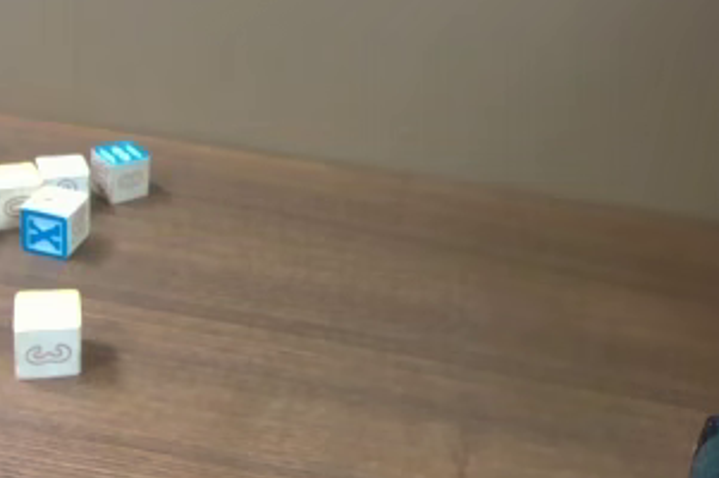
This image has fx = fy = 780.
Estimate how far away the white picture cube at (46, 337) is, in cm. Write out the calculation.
Actual span ≈ 3.9 cm
Edges: (46, 292), (46, 376)
Span in pixels = 376 - 292 = 84 px
Distance = focal length × actual span / span in pixels = 780 × 3.9 / 84 = 36.2 cm
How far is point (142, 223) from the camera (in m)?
0.510
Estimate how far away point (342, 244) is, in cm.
52.5
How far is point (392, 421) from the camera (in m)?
0.376
